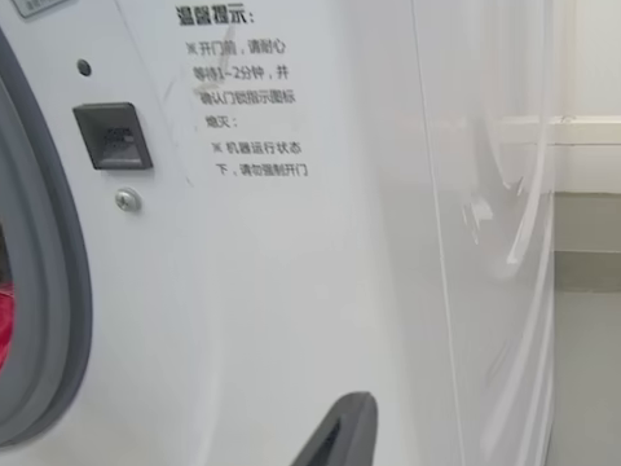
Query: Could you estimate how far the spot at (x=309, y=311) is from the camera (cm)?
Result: 20.8 cm.
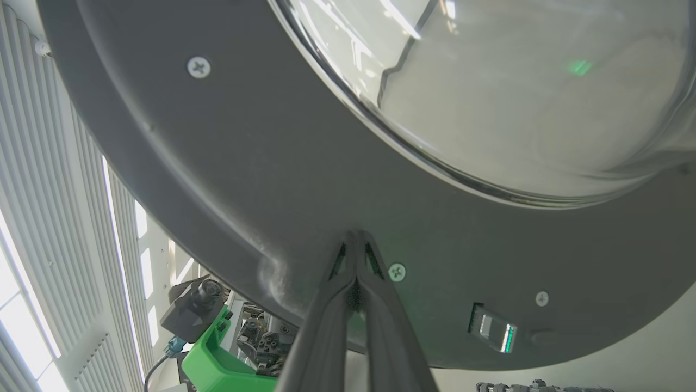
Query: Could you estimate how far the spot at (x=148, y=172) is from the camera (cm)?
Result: 10.1 cm.
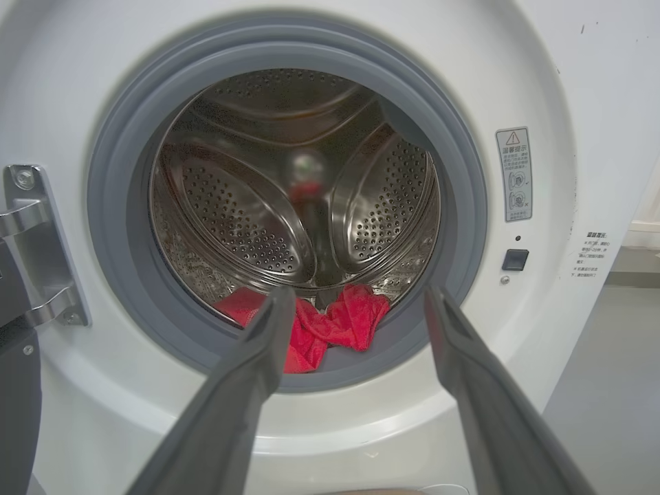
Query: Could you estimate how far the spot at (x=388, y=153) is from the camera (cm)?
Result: 56.8 cm.
